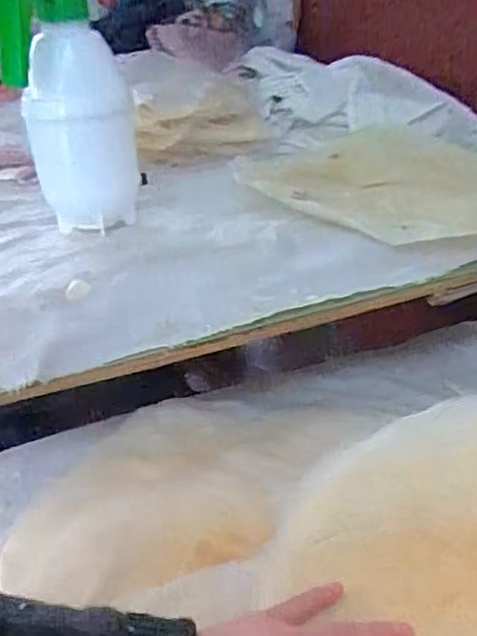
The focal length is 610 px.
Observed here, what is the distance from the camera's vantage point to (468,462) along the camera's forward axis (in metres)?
0.464

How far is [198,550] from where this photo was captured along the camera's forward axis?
0.452 metres

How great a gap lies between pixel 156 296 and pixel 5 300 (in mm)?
135

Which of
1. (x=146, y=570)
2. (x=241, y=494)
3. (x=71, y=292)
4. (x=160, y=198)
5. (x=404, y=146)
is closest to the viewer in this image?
(x=146, y=570)

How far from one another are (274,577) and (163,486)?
0.148m

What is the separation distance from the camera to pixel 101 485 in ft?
1.813

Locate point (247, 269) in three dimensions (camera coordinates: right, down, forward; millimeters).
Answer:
(8, -45, 615)

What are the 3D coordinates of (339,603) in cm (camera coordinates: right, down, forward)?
(6.9, 19.3, 39.1)

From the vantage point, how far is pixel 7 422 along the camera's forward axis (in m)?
0.774

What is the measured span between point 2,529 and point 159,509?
160mm

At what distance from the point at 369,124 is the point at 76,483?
67.4 centimetres

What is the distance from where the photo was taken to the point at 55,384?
507 millimetres

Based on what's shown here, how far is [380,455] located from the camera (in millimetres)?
479

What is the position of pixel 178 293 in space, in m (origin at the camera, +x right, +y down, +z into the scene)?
(-0.056, -0.021, 0.578)

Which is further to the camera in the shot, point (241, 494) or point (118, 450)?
point (118, 450)

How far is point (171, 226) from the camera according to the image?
2.254 feet

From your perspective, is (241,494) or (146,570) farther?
(241,494)

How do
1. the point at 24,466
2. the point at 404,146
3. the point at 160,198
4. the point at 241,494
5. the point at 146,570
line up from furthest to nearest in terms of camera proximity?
the point at 404,146
the point at 160,198
the point at 24,466
the point at 241,494
the point at 146,570

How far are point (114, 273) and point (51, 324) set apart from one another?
0.080m

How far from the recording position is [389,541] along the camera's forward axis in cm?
42.9

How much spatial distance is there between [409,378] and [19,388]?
18.29 inches

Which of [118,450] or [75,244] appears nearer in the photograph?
[118,450]

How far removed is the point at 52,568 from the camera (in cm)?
46.2
